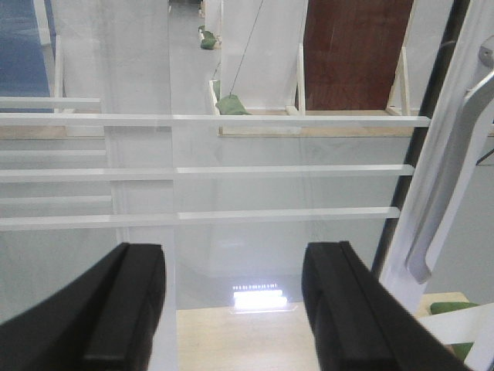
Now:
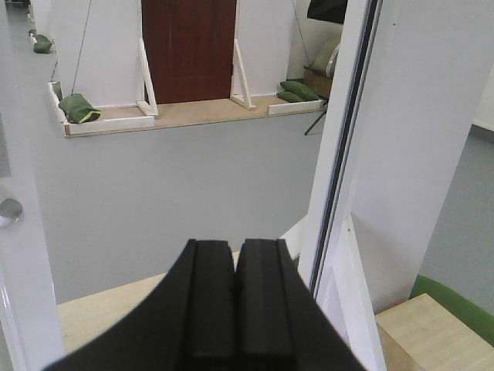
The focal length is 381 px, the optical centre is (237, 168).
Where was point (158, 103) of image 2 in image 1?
[307, 109]
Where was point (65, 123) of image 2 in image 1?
[220, 123]
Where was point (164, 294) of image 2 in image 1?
on the gripper
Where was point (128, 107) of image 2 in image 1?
[277, 111]
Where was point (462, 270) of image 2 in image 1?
out of view
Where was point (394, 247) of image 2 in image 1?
out of view
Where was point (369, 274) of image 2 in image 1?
out of view
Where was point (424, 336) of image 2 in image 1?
out of view
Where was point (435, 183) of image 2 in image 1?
out of view
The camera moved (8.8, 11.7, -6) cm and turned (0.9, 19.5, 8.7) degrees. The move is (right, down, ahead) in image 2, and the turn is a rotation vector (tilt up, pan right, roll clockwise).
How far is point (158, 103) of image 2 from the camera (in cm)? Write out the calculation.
In image 1: (307, 109)
Lens distortion: small
With the camera's turn undone = (307, 109) rotated by (-0.9, -19.5, -8.7) degrees = (167, 115)
Parallax in y = 115 - 103 = 12 px
Pixels from centre = 115 - 168 = -53 px
Depth = (focal length * move down - pixels from centre * move ahead) / parallax = (381 * 11.7 - (-53) * (-6)) / 12 = (4457.7 - 318) / 12 = 4139.7 / 12 = 345.0 cm
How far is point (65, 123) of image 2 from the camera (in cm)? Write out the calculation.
In image 1: (220, 123)
Lens distortion: small
With the camera's turn undone = (220, 123) rotated by (-0.9, -19.5, -8.7) degrees = (76, 139)
Parallax in y = 139 - 123 = 16 px
Pixels from centre = 139 - 168 = -29 px
Depth = (focal length * move down - pixels from centre * move ahead) / parallax = (381 * 11.7 - (-29) * (-6)) / 16 = (4457.7 - 174) / 16 = 4283.7 / 16 = 267.7 cm
